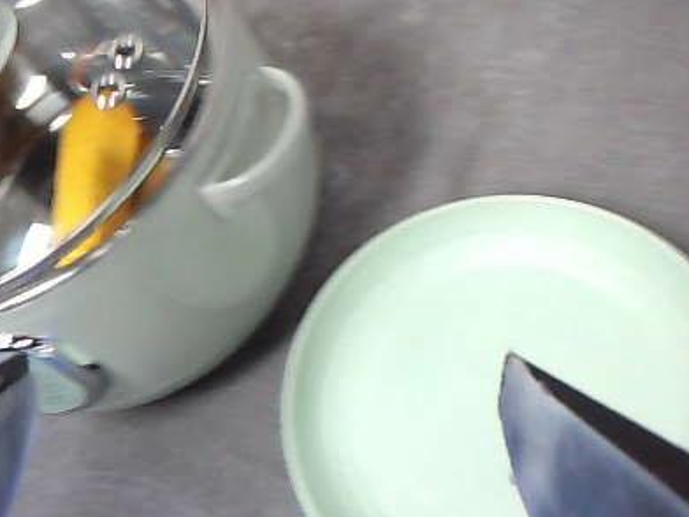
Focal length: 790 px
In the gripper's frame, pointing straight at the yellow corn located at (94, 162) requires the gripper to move down.
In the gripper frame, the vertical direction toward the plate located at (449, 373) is down.
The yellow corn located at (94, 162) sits 33 cm from the gripper's fingertips.
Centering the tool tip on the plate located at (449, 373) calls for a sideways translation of 9 cm to the right.
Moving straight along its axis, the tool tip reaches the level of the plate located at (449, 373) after 21 cm.
